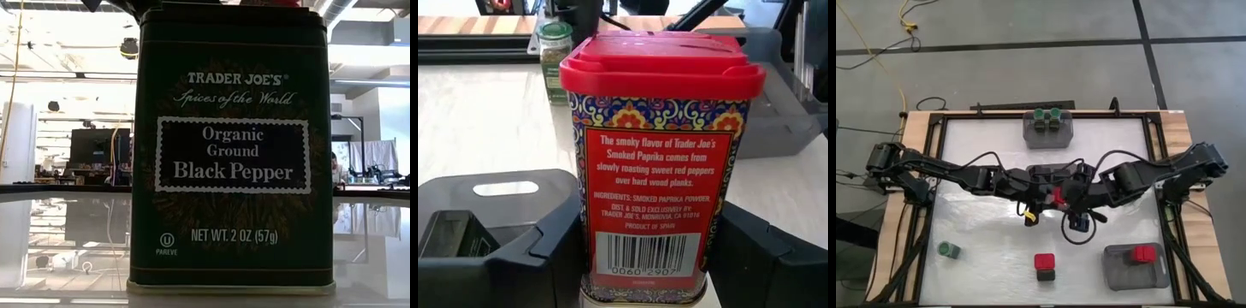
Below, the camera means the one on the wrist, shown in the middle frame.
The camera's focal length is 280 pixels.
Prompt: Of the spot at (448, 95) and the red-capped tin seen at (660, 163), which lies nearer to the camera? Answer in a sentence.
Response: When the spot at (448, 95) and the red-capped tin seen at (660, 163) are compared by distance to the camera, the closer is the red-capped tin seen at (660, 163).

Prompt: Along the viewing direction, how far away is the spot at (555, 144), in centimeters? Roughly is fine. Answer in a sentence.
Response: The distance between the lens and the spot at (555, 144) is 37 cm.

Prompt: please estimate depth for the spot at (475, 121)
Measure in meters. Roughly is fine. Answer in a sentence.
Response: The distance between the lens and the spot at (475, 121) is 0.39 m.

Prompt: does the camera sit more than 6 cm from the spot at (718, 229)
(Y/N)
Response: Y

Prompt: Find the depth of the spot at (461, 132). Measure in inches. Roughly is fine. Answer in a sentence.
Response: The camera is separated from the spot at (461, 132) by 15 in.

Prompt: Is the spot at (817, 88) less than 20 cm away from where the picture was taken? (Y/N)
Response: N

